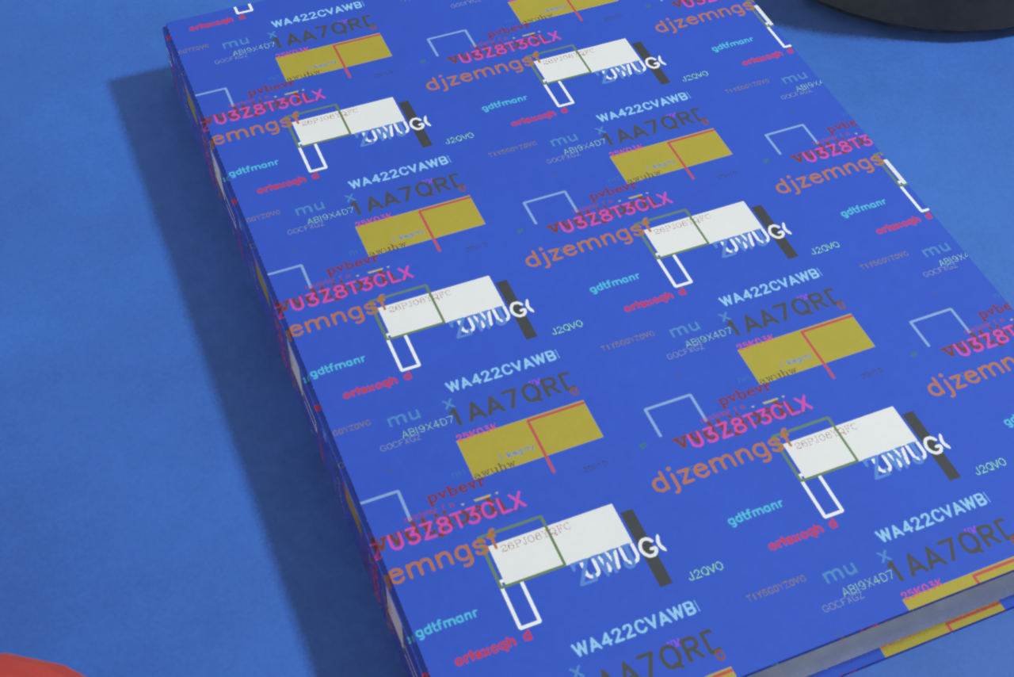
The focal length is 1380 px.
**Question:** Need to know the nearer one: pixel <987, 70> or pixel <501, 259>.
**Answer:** Weighing pixel <987, 70> against pixel <501, 259> for camera distance, the nearer is pixel <501, 259>.

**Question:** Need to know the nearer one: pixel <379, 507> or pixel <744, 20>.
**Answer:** Weighing pixel <379, 507> against pixel <744, 20> for camera distance, the nearer is pixel <379, 507>.

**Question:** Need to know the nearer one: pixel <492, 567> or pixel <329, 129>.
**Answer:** Weighing pixel <492, 567> against pixel <329, 129> for camera distance, the nearer is pixel <492, 567>.

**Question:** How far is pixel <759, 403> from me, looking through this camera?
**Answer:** In camera coordinates, pixel <759, 403> has a depth of 249 millimetres.

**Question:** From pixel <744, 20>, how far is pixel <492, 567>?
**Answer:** The distance of pixel <744, 20> from pixel <492, 567> is about 156 millimetres.

